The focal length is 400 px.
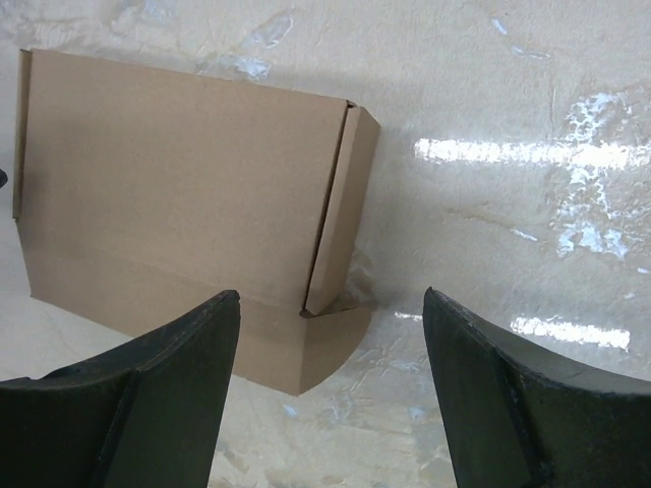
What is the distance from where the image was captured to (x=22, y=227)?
220 millimetres

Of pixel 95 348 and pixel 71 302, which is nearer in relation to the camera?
pixel 71 302

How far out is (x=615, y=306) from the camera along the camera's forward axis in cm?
18.8

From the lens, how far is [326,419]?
23.9cm

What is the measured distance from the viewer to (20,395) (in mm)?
46

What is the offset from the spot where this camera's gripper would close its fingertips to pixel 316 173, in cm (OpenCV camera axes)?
(-0.6, -5.0, 1.7)

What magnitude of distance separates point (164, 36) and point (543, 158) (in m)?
0.222

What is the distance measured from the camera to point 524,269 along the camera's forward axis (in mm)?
197

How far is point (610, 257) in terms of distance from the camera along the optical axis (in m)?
0.186

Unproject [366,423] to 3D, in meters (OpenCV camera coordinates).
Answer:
(0.019, 0.101, 0.232)

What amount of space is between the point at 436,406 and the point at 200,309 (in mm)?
154

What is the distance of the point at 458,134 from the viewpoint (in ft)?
0.648

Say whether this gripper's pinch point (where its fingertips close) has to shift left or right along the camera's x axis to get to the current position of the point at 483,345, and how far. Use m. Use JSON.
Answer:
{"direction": "right", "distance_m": 0.036}

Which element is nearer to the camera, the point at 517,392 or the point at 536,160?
the point at 517,392

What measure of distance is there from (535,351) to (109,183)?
198mm

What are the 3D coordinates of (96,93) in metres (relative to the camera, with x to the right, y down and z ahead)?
(-0.116, -0.077, 0.193)

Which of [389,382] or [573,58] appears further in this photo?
[389,382]

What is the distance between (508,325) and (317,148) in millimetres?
130

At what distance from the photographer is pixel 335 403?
9.28 inches

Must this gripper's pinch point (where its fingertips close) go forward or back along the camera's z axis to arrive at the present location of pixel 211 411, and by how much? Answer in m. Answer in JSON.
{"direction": "back", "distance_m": 0.036}

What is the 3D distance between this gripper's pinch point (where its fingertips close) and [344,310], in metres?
0.055

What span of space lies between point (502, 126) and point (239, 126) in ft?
0.406

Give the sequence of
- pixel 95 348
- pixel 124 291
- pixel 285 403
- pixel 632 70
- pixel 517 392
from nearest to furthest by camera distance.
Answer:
pixel 517 392
pixel 632 70
pixel 124 291
pixel 285 403
pixel 95 348

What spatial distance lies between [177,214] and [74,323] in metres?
0.166

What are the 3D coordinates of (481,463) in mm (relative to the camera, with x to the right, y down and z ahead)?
(34, 49, 90)

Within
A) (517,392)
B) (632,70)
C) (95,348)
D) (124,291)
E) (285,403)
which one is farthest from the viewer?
(95,348)

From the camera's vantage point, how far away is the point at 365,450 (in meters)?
0.234
